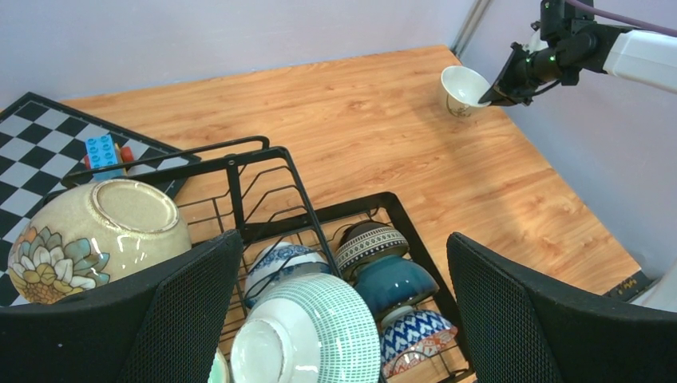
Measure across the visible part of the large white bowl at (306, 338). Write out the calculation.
Physical size: about 8.9 cm
Opposite edges: (240, 328), (376, 328)
Size in the image = 376 - 240 = 136 px
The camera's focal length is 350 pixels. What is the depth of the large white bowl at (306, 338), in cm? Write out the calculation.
Distance from the camera = focal length * physical size / size in the image = 350 * 8.9 / 136 = 22.9 cm
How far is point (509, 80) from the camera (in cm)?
63.2
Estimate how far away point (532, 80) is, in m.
0.59
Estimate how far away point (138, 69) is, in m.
0.63
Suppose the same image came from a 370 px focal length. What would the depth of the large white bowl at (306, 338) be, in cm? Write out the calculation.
Distance from the camera = focal length * physical size / size in the image = 370 * 8.9 / 136 = 24.2 cm
